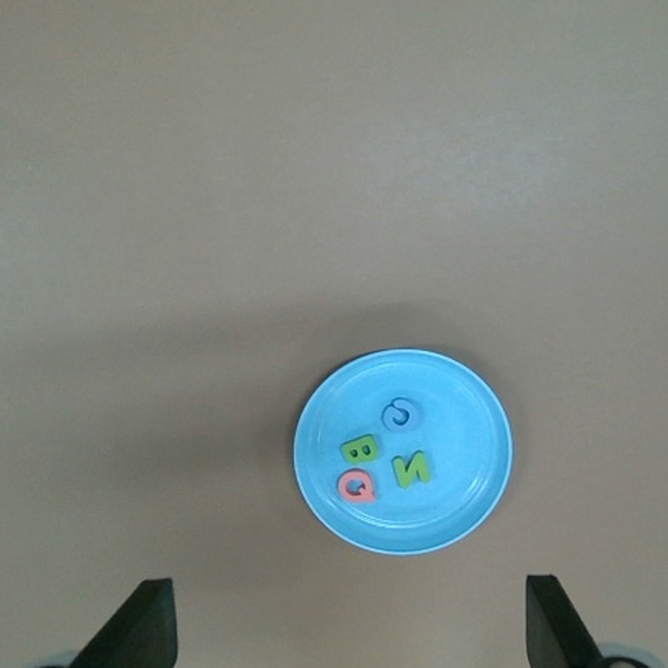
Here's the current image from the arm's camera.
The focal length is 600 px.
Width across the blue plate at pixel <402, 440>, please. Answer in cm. approx. 19.7 centimetres
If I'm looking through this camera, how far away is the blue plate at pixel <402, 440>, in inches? approx. 21.9 inches
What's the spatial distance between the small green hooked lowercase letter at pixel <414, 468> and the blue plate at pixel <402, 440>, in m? approx. 0.028 metres
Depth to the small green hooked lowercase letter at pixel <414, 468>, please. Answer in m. approx. 0.556 metres
